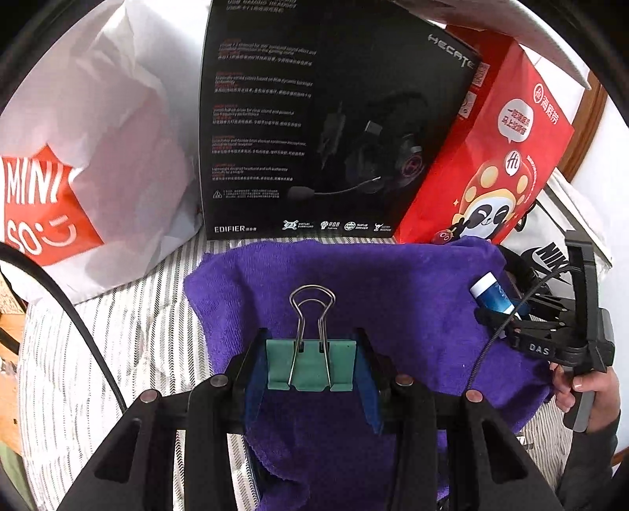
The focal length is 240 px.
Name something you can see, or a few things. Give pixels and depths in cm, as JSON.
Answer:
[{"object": "clip", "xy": [311, 364], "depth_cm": 10.3}]

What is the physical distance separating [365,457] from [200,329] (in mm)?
155

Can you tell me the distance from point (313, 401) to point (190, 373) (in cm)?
8.9

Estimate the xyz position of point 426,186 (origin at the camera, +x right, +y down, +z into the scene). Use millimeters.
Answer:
(118, -88, 213)

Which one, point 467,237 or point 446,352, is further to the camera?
point 467,237

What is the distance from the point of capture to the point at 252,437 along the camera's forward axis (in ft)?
0.33

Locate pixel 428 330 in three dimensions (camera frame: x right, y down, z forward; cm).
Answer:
(11.0, 5.4, 20.2)

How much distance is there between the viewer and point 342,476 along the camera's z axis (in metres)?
0.12

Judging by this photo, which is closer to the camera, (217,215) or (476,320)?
(217,215)

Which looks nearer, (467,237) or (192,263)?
(192,263)

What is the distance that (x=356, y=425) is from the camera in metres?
0.14

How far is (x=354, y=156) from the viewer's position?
0.18m

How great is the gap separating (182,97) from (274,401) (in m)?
0.21

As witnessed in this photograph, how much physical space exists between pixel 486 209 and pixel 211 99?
30.3cm

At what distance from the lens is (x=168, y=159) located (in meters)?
0.13

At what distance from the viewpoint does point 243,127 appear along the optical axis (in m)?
0.14

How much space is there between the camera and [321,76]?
0.12 m

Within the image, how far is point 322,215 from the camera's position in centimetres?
22.5
